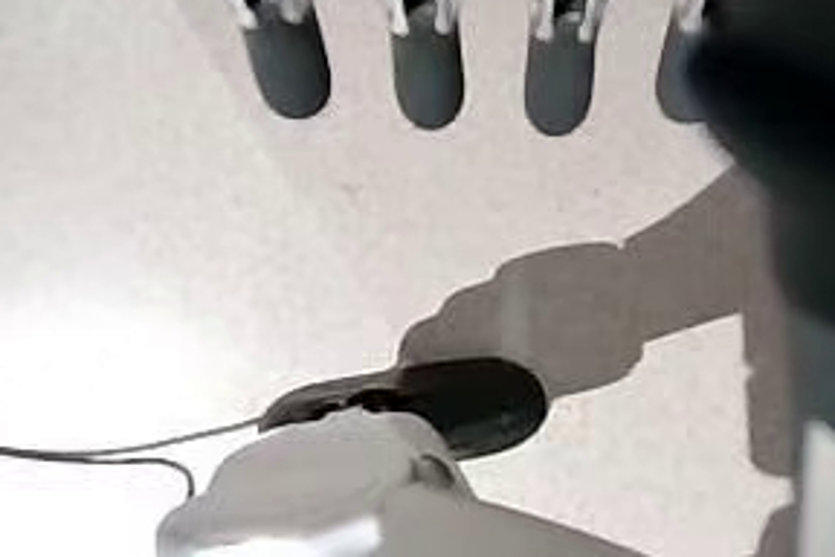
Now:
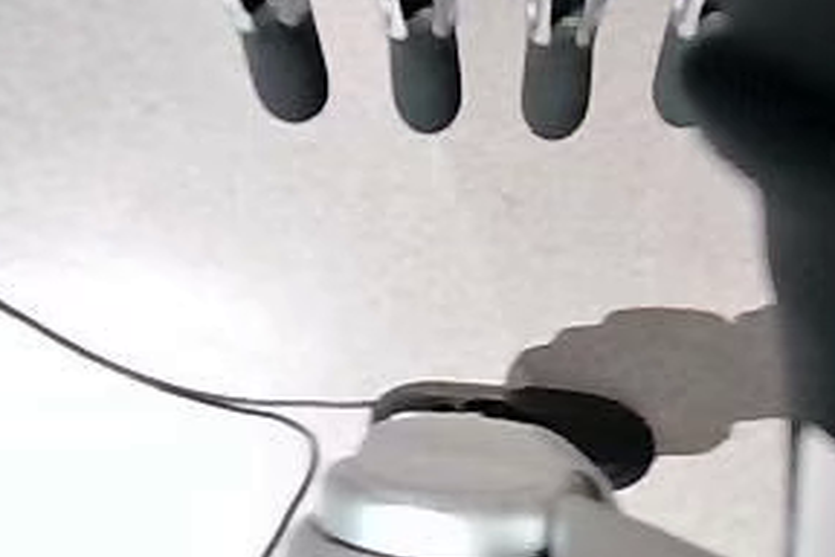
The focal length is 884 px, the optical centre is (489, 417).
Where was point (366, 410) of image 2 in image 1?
[251, 429]
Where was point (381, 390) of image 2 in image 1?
[264, 404]
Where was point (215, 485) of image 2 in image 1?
[122, 537]
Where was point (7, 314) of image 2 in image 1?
out of view
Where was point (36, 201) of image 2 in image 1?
out of view
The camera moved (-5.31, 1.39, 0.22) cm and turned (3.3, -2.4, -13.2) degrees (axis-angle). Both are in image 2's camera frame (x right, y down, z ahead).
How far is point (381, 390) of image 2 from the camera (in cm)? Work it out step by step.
Match in image 1: (264, 404)
Lens distortion: small
Without the rotation = (264, 404) rotated by (-3.3, 2.4, 13.2) degrees = (306, 408)
Shift in x = 306 − 381 = -75 px
Pixels from centre = 306 − 489 = -183 px
Depth = (focal length × move right − pixels from centre × move ahead) / shift = (884 × (-5.31) − (-183) × 0.22) / (-75) = (-4694.04 − (-40.26)) / (-75) = -4653.78 / (-75) = 62.1 cm
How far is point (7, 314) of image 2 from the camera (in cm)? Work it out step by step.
Match in image 1: out of view, so can't triangulate
Depth ≈ 62.1 cm
